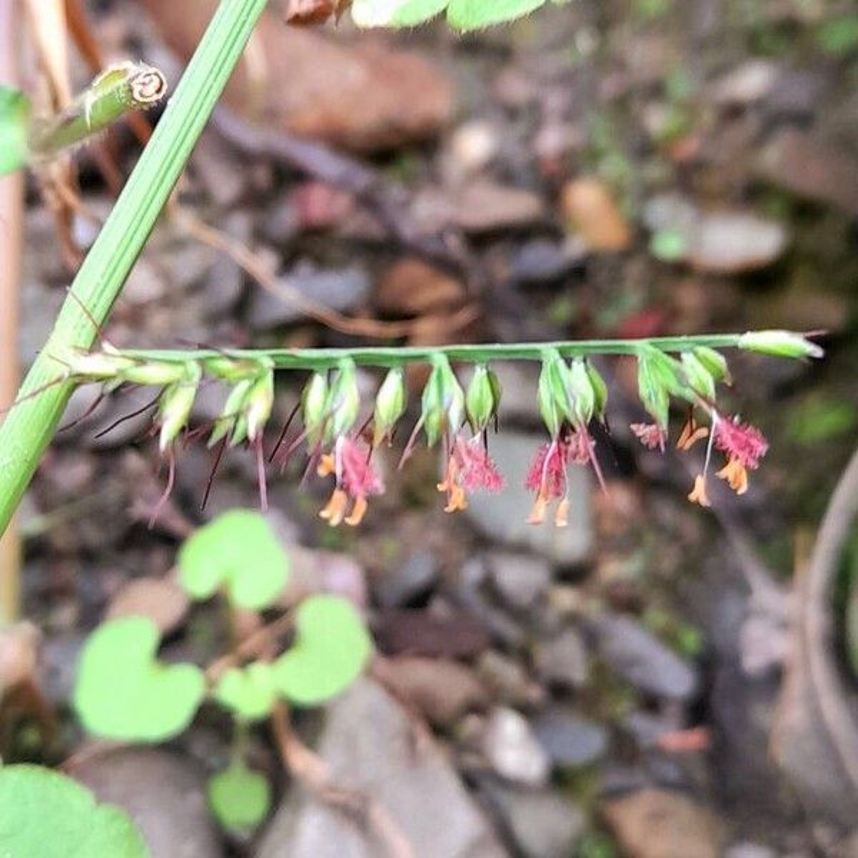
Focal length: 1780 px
What's the distance from my viewpoint to the flower bud seen at x=178, y=405?
Options: 125 millimeters | 84 millimeters
=> 84 millimeters
what depth is the feathery pink stigma seen at x=476, y=465 at
Options: 225 millimeters | 91 millimeters | 143 millimeters | 353 millimeters
=> 91 millimeters
How far is the green flowering stem seen at x=435, y=351 located from the spot at x=552, y=393?
=> 6 millimeters.
I'd like the distance from the camera to the spot at x=552, y=393.
Options: 27 millimeters | 88 millimeters | 160 millimeters | 49 millimeters
=> 88 millimeters
Find out if the green flowering stem seen at x=435, y=351 is farther than 60 millimeters from the camera
Options: Yes | No
=> Yes
Where along the depth axis is the spot at x=125, y=363, counting from the camera?
Options: 43 millimeters | 83 millimeters | 12 millimeters | 22 millimeters
=> 83 millimeters
Depth of the spot at x=223, y=60 from the viewer?
Options: 89 millimeters | 41 millimeters
=> 89 millimeters
How far off is the feathery pink stigma seen at x=476, y=465 from the flower bud seen at x=178, y=405?
=> 16 millimeters.
